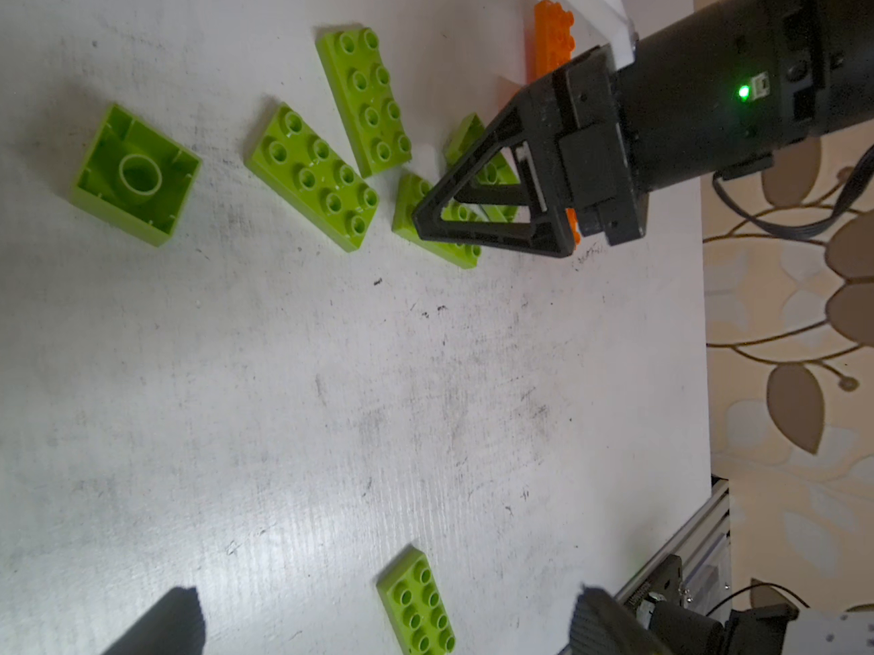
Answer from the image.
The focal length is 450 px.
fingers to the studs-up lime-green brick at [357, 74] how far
22.2 cm.
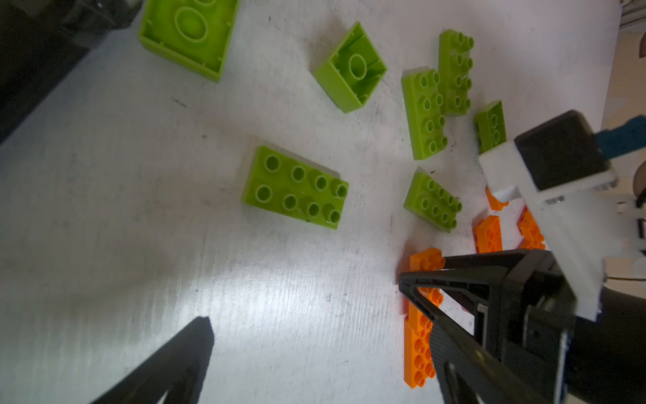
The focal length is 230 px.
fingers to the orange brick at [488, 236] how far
24.1 cm.
